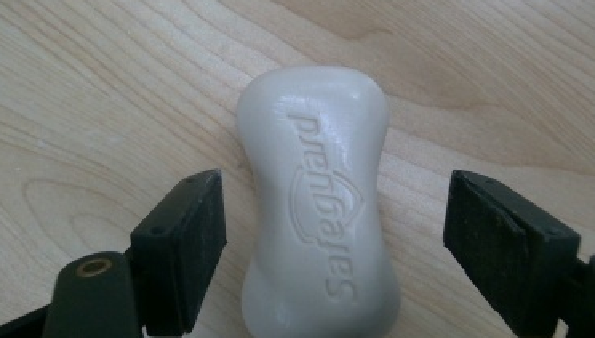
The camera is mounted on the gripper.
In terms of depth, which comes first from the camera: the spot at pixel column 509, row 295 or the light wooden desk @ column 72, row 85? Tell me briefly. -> The spot at pixel column 509, row 295, I think.
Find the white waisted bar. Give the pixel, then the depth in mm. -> column 319, row 215, 101 mm
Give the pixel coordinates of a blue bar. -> I'd need a view that shows the blue bar, and this one doesn't.
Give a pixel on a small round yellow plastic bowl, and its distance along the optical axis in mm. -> No small round yellow plastic bowl in view, so I can't say.
